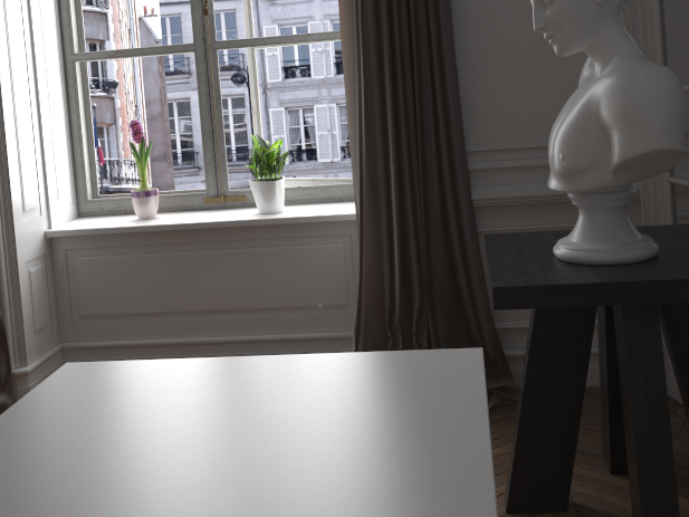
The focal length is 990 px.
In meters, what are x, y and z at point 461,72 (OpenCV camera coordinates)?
(0.47, -0.74, 3.88)

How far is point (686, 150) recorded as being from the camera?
11.4 feet

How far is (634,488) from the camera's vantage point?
2.75 meters

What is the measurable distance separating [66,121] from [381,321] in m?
1.93

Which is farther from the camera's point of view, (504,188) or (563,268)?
(504,188)

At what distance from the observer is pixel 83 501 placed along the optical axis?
4.87 feet

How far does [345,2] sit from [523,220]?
1118mm

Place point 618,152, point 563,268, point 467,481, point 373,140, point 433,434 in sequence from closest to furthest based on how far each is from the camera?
point 467,481 → point 433,434 → point 618,152 → point 563,268 → point 373,140

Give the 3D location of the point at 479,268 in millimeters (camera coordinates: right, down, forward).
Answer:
(532, 35, 3958)

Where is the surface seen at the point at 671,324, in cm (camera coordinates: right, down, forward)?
(92, 18, 288)

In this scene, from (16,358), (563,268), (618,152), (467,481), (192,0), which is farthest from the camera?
(192,0)

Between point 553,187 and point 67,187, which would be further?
point 67,187

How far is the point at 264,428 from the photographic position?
67.7 inches

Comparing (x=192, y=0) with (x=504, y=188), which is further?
(x=192, y=0)

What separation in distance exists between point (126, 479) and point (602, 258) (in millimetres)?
1596

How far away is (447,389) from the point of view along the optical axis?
1.85 metres

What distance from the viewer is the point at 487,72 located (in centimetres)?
387

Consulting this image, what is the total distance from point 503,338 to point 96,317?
188cm

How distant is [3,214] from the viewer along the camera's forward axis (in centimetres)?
420

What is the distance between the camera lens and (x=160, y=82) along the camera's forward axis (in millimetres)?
7512

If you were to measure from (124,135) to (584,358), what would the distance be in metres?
5.36

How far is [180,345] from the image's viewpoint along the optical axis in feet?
15.1

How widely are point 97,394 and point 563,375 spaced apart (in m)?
1.48
